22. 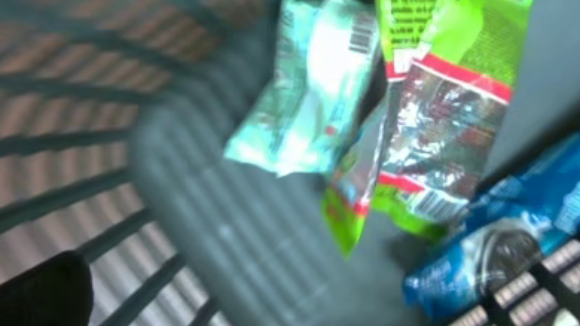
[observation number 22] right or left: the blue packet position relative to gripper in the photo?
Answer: Right.
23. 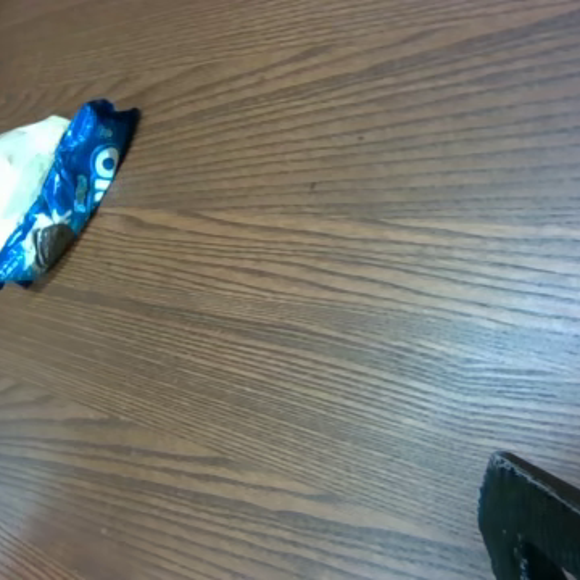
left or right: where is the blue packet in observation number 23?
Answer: Left.
